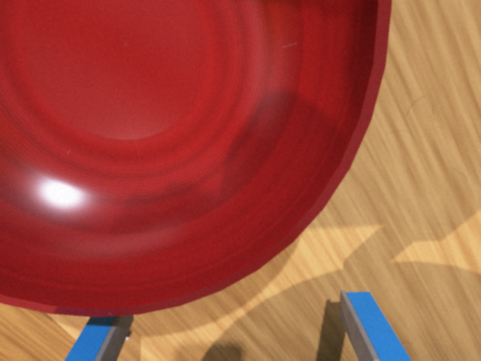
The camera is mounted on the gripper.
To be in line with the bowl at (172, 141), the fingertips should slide 2 centimeters left.
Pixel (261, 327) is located 3 centimeters from the end effector's fingertips.
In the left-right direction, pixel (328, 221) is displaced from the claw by 4 centimeters right.
